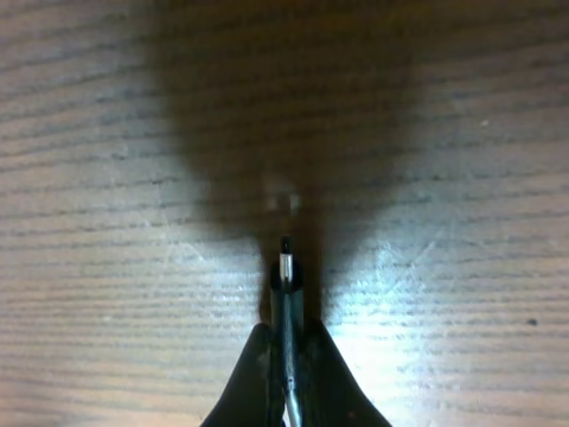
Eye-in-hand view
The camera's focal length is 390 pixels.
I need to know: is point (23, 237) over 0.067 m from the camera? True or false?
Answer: True
